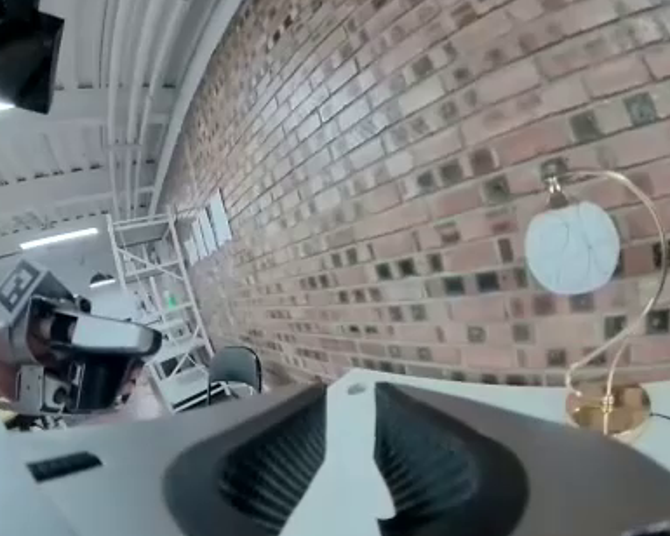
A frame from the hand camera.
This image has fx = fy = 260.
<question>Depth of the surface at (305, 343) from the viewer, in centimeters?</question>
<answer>Depth: 110.7 cm.</answer>
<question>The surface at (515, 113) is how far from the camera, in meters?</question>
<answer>Maybe 0.373 m.</answer>
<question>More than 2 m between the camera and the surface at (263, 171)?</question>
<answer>no</answer>
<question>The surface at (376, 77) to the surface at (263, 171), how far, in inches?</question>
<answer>It comes to 23.7 in.</answer>
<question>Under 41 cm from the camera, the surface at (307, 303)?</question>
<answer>no</answer>
